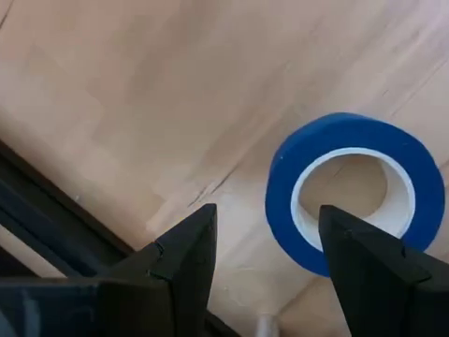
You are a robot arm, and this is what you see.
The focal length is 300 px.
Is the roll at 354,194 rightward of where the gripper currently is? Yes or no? Yes.
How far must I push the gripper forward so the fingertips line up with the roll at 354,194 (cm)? 2.9 cm.
